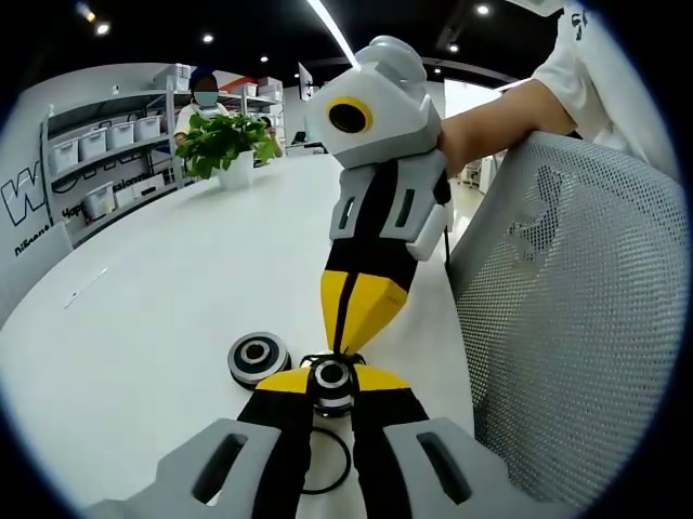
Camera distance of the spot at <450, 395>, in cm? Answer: That's 11.8 centimetres.
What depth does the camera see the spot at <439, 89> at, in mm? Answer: Depth: 4064 millimetres.
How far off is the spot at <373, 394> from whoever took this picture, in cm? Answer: It's 7.9 centimetres away.
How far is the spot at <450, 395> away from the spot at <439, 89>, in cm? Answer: Estimated: 636.3 centimetres.
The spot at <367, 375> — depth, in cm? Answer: 9.7 centimetres, roughly.
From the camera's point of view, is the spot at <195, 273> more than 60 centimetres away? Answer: no
